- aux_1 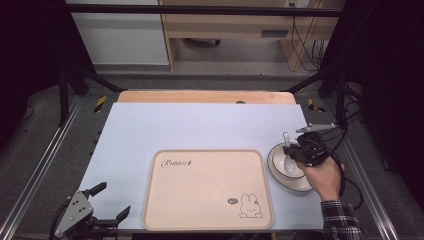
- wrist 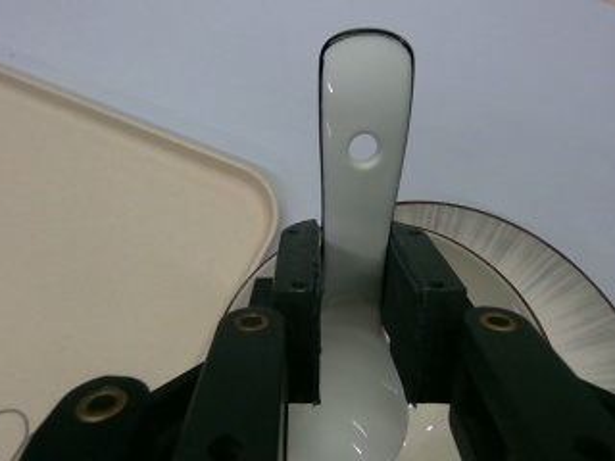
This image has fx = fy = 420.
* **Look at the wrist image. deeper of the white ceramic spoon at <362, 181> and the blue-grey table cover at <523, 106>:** the blue-grey table cover
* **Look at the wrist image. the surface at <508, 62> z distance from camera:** 10.6 in
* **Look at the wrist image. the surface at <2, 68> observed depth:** 10.7 in
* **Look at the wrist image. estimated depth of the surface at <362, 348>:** 4.4 in
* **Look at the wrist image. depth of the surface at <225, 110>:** 10.4 in
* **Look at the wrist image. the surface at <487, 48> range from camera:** 10.8 in
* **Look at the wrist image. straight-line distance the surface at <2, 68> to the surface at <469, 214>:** 11.8 in
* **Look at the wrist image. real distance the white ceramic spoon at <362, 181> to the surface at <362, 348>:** 1.9 in
